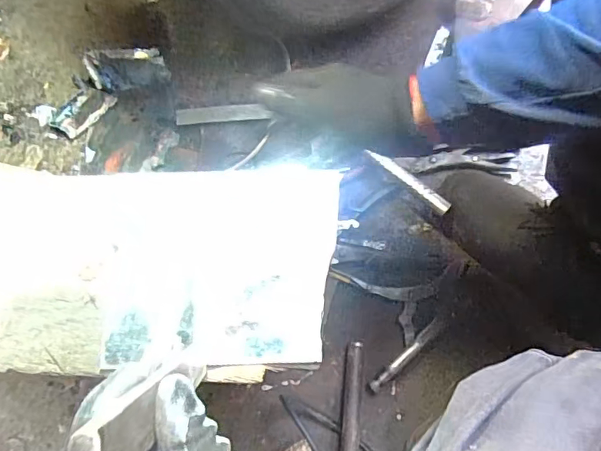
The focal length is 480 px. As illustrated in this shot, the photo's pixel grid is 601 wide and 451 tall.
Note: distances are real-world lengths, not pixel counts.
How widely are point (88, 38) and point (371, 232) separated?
0.530m

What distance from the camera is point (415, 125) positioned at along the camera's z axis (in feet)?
1.273

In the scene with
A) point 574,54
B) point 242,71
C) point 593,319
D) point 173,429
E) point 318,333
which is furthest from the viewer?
point 242,71

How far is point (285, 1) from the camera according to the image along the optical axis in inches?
20.45

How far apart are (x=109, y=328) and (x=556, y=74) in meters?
0.368

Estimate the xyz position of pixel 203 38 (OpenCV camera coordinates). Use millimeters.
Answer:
(-152, -296, 772)

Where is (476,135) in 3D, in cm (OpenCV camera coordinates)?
(14.2, -7.2, 38.1)

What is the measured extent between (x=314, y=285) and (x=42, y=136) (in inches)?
21.68

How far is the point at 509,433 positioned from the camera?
225 millimetres

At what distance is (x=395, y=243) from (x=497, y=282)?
0.146m

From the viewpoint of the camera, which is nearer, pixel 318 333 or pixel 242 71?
pixel 318 333

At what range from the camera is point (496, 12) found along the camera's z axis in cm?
74.8

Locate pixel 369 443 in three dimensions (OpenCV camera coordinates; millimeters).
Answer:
(89, 280, 615)

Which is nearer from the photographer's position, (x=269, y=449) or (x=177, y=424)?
(x=177, y=424)

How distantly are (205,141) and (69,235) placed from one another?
351 mm

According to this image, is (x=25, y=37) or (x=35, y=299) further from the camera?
(x=25, y=37)

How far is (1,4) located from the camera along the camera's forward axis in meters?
0.813

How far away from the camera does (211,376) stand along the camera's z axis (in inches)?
14.28

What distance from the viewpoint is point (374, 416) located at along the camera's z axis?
62.2 centimetres

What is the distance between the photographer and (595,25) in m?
0.293

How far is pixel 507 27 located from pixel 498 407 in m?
0.251

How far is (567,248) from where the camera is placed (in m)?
0.544

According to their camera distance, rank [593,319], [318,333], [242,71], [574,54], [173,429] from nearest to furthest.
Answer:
1. [173,429]
2. [574,54]
3. [318,333]
4. [593,319]
5. [242,71]
